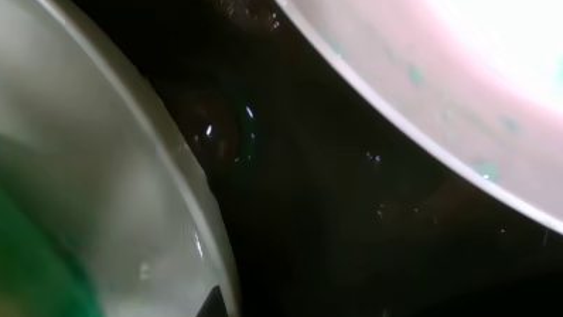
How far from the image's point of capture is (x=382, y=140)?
81 mm

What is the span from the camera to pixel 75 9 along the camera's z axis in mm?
85

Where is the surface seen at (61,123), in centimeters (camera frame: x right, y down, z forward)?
(-4.6, -0.7, 9.2)

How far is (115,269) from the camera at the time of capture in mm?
101

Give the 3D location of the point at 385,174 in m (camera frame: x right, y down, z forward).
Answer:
(0.018, 0.003, 0.083)

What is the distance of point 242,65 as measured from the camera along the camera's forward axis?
82mm

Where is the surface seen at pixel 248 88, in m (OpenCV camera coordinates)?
(-0.006, -0.013, 0.083)

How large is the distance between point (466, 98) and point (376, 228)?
0.099ft

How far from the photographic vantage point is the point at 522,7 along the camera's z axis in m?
0.07

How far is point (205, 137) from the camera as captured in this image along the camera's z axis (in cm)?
8.9

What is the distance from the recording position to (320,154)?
8.4cm

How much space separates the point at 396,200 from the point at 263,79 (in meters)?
0.03

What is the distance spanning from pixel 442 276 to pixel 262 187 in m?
0.04

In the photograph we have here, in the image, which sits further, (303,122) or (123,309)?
(123,309)

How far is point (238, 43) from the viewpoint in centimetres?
8.1

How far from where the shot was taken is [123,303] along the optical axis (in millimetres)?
103

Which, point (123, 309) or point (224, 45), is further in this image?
point (123, 309)

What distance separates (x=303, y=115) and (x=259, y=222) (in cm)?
2.4

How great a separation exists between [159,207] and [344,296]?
4.1 cm

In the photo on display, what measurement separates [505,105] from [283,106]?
0.04m

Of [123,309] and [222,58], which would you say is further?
[123,309]
